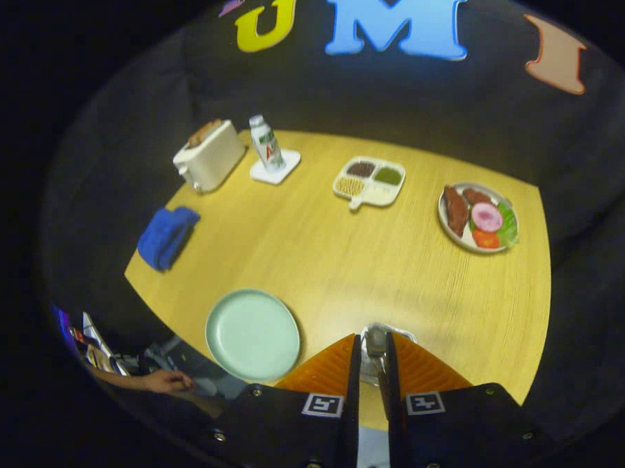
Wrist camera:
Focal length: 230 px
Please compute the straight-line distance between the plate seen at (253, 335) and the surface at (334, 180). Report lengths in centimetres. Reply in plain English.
The real-world distance between the plate seen at (253, 335) and the surface at (334, 180) is approximately 44.0cm.
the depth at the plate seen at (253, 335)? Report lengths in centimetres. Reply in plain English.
Along the camera's viewing axis, the plate seen at (253, 335) is 37.4cm out.
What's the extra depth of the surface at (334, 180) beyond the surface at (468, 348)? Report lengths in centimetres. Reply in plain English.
The extra depth of the surface at (334, 180) over the surface at (468, 348) is 28.5cm.
